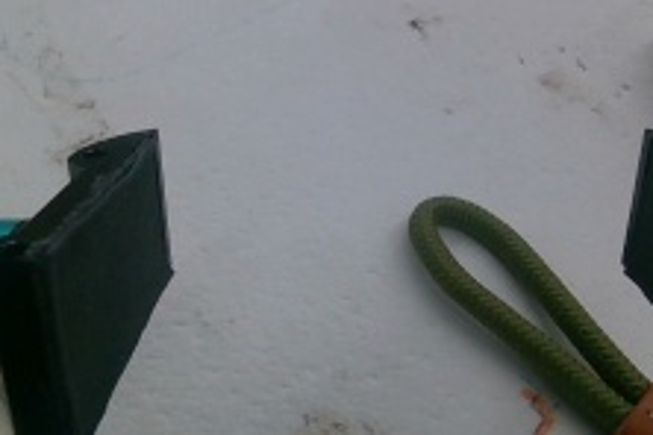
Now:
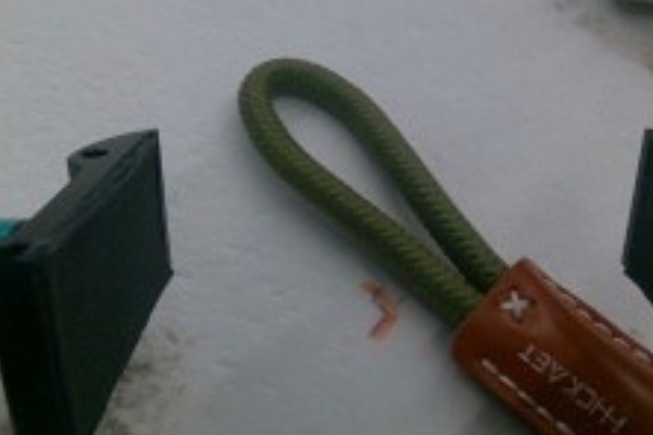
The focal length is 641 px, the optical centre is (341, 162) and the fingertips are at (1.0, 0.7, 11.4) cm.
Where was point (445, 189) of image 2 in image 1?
[590, 313]
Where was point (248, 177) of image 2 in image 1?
[418, 294]
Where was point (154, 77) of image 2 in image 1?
[331, 206]
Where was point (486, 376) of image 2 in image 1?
out of view
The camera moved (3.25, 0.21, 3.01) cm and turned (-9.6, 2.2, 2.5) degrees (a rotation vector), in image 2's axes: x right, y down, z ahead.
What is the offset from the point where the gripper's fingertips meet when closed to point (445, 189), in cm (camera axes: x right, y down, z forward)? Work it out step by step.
Match in image 1: (590, 313)
Lens distortion: small
Corrected for the turn = (590, 313) rotated by (9.6, -2.2, -2.5) degrees = (560, 192)
Disparity in x = 560 - 445 = 115 px
Pixels from centre = 560 - 341 = 219 px
Depth = (focal length * move right - pixels from centre * move ahead) / disparity = (641 * 3.25 - 219 * 3.01) / 115 = (2083.25 - 659.19) / 115 = 1424.06 / 115 = 12.4 cm
Right of the camera = (x - centre x) * depth / focal length = (445 - 341) * 12.4 / 641 = 2.0 cm
Down from the camera = (y - centre y) * depth / focal length = (189 - 162) * 12.4 / 641 = 0.5 cm
From the fingertips = (right, down, depth) - fingertips = (2.0, 0.5, 12.4) - (1.0, 0.7, 11.4) = (1.0, -0.2, 1.0) cm
Would closing now pinch that exact spot? maybe
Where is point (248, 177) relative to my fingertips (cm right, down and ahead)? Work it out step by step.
Match in image 1: (418, 294)
Lens distortion: small
Corrected for the turn = (418, 294) rotated by (9.6, -2.2, -2.5) degrees = (395, 182)
Disparity in x = 395 - 248 = 147 px
Pixels from centre = 395 - 341 = 54 px
Depth = (focal length * move right - pixels from centre * move ahead) / disparity = (641 * 3.25 - 54 * 3.01) / 147 = (2083.25 - 162.54) / 147 = 1920.71 / 147 = 13.1 cm
Right of the camera = (x - centre x) * depth / focal length = (248 - 341) * 13.1 / 641 = -1.9 cm
Down from the camera = (y - centre y) * depth / focal length = (177 - 162) * 13.1 / 641 = 0.3 cm
From the fingertips = (right, down, depth) - fingertips = (-1.9, 0.3, 13.1) - (1.0, 0.7, 11.4) = (-2.9, -0.4, 1.7) cm
Would closing now pinch that exact spot? no
